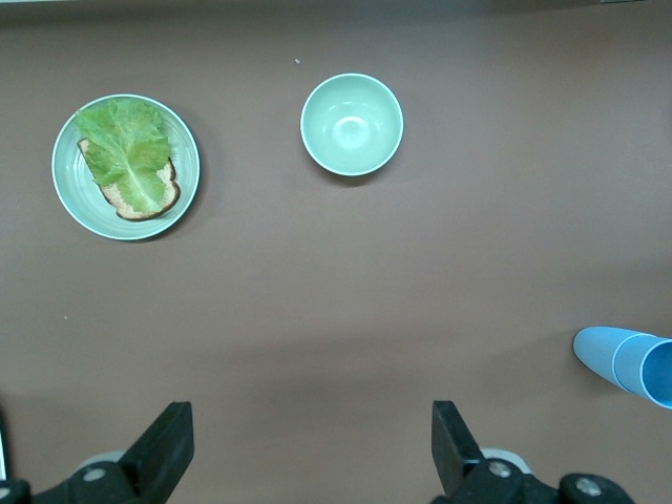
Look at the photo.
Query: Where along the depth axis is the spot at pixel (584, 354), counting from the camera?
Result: The camera sees the spot at pixel (584, 354) at a depth of 0.572 m.
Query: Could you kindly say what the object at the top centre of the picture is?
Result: An empty mint-green bowl
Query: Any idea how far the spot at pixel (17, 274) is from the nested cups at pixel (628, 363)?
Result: The spot at pixel (17, 274) and the nested cups at pixel (628, 363) sit about 0.817 m from each other.
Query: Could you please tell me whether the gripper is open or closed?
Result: The gripper is open, with its two dark fingers spread apart.
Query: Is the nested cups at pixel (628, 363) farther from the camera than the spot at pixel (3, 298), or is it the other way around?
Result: In terms of distance to the camera, between the nested cups at pixel (628, 363) and the spot at pixel (3, 298) the larger belongs to the spot at pixel (3, 298).
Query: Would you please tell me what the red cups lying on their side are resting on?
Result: The cups are actually blue, and they are resting on a plain brownish-grey surface.
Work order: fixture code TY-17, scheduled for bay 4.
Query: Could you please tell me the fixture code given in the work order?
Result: TY-17
